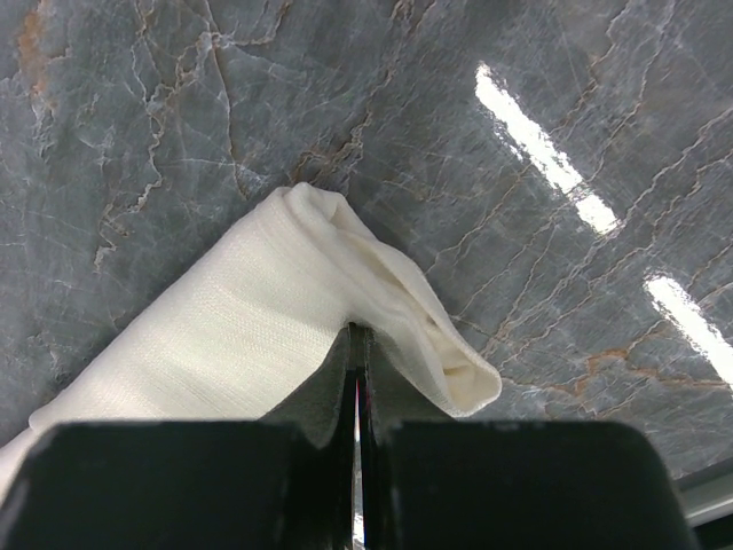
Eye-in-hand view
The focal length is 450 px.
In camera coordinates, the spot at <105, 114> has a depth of thirteen centimetres.
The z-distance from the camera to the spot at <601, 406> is seventeen centimetres.
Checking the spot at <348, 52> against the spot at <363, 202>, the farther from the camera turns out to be the spot at <363, 202>.
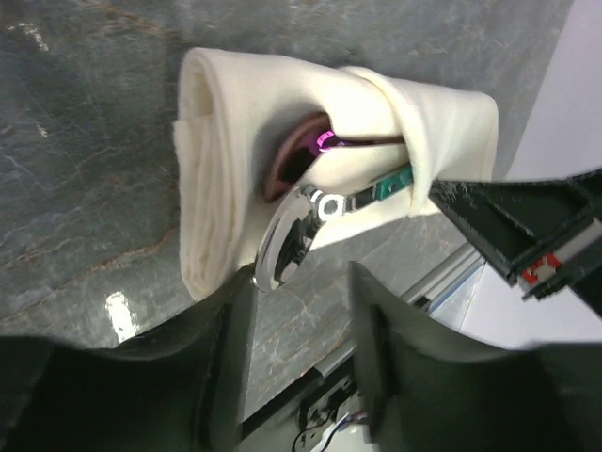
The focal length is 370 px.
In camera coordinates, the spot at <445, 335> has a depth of eight centimetres.
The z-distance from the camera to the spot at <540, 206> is twenty-three centimetres.
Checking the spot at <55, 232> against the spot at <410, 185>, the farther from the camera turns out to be the spot at <410, 185>.
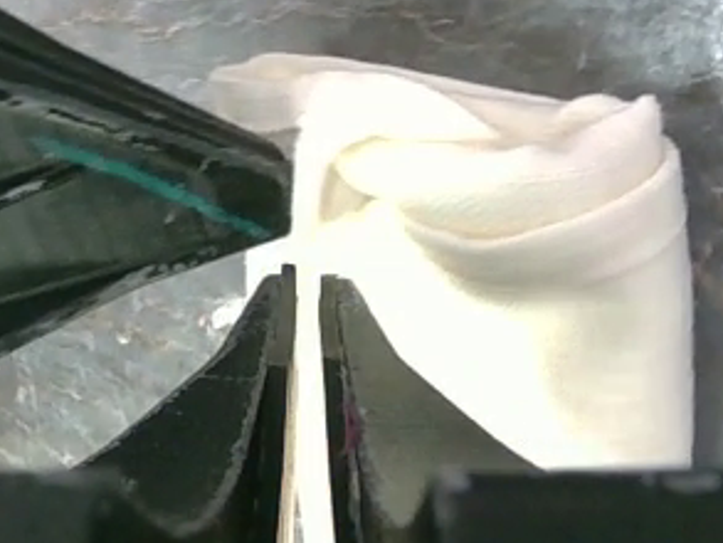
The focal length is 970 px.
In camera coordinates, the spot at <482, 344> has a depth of sixteen centimetres.
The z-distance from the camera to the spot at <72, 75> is fourteen centimetres.
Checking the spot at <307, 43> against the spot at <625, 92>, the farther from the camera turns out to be the spot at <307, 43>.
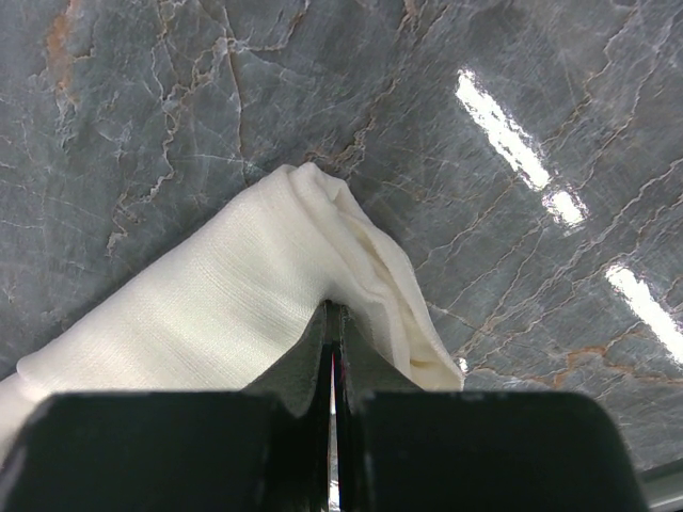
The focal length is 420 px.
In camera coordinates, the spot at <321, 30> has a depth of twelve centimetres.
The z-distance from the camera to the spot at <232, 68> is twelve centimetres.
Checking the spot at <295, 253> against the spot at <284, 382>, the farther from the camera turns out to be the spot at <295, 253>.
